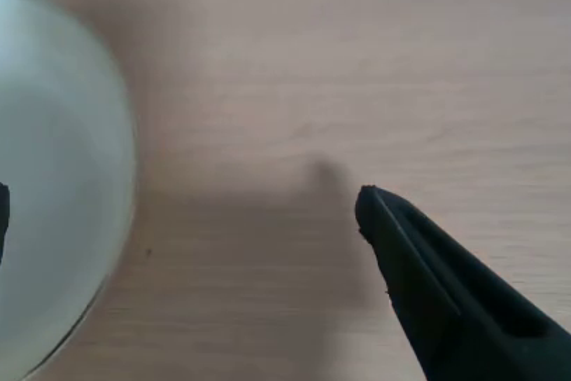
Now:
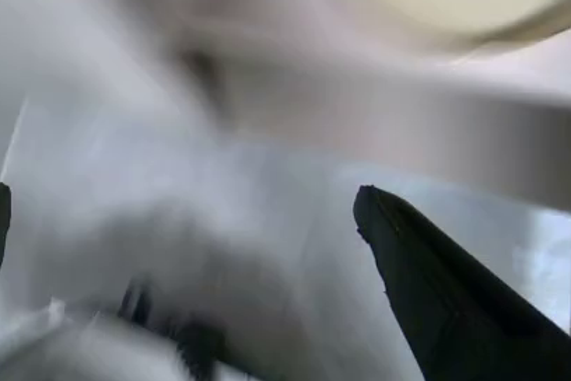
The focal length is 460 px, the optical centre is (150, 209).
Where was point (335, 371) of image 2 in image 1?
out of view
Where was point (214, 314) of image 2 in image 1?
out of view
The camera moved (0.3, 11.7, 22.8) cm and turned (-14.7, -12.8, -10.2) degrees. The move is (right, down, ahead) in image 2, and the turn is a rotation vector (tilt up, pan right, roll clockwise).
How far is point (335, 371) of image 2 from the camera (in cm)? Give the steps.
Same point in image 1: out of view, so can't triangulate
Depth ≈ 62.8 cm
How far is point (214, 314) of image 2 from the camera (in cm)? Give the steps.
Same point in image 1: out of view, so can't triangulate
Depth ≈ 69.8 cm
